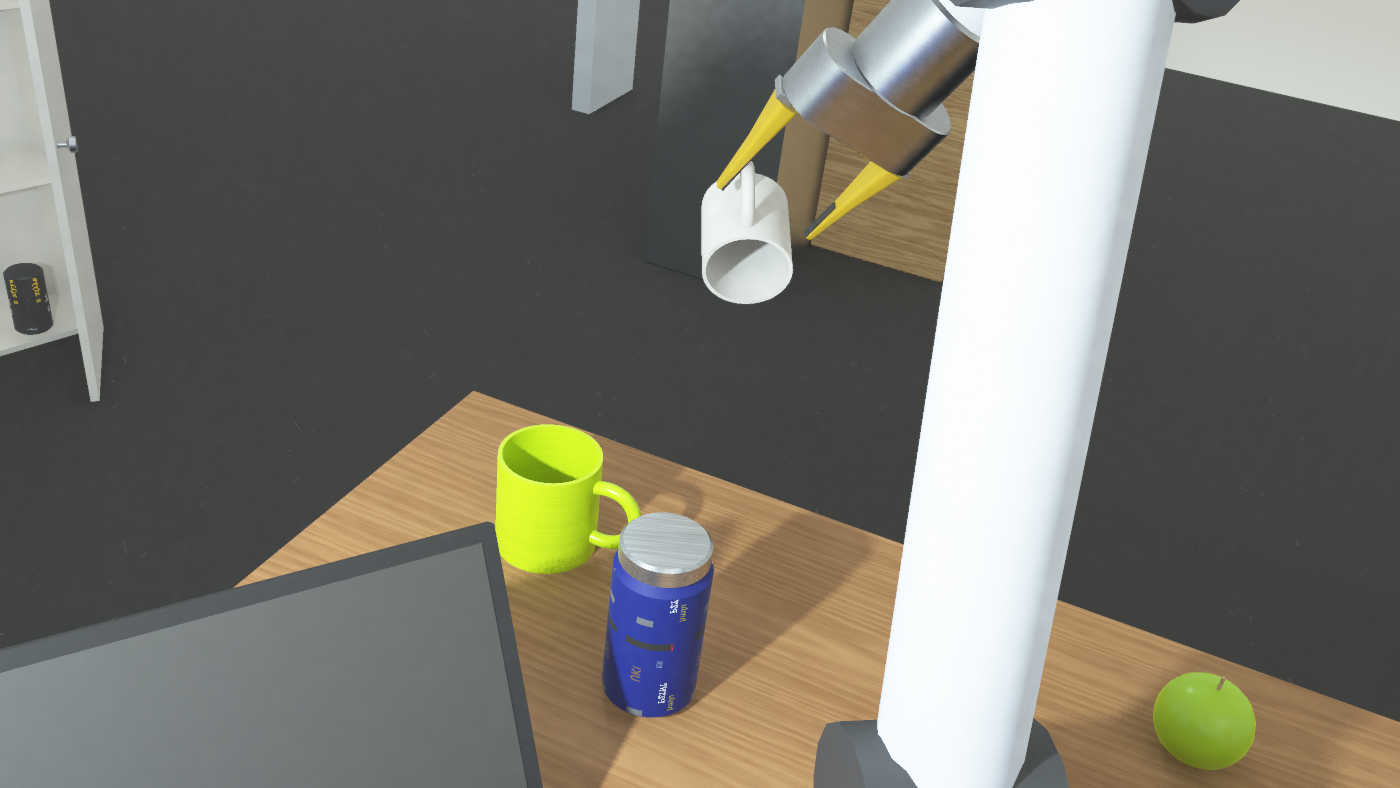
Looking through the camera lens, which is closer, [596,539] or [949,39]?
[949,39]

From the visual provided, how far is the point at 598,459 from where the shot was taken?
89.3cm

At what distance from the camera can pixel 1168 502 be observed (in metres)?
2.322

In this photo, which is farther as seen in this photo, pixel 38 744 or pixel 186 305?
pixel 186 305

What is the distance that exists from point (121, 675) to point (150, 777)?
0.051 metres

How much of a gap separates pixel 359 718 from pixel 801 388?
6.318 feet

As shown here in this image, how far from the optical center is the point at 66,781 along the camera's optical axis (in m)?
0.569

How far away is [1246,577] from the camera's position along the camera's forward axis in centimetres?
215.7

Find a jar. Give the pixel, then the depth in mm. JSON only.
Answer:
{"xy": [657, 614], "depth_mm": 739}

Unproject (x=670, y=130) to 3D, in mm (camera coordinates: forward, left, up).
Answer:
(2720, 64, 575)

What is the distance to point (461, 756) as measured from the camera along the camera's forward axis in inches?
26.09

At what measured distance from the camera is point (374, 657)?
63.9cm

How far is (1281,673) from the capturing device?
196.0 cm

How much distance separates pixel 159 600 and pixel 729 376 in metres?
1.153

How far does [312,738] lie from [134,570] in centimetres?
140.5

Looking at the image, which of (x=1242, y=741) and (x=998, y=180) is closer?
(x=998, y=180)

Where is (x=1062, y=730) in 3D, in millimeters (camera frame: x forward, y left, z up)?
(824, -240, -223)

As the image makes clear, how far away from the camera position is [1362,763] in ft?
2.722
